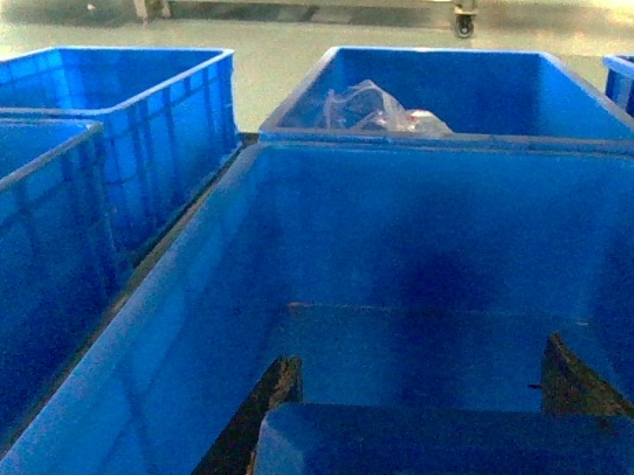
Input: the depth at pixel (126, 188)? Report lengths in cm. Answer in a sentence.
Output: Pixel (126, 188) is at a depth of 60.6 centimeters.
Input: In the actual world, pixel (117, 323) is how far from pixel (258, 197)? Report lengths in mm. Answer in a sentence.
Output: The segment joining pixel (117, 323) and pixel (258, 197) has a length of 208 millimeters.
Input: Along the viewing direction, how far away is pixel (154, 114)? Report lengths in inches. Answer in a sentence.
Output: The estimated depth of pixel (154, 114) from the camera is 25.7 inches.
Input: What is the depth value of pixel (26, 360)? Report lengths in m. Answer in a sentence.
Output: Seen from the camera, pixel (26, 360) lies at a depth of 0.425 meters.
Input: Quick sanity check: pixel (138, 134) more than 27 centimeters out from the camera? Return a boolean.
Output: True
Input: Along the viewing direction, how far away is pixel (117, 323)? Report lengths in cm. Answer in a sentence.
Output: Measured from the camera, pixel (117, 323) is 24.4 centimeters away.
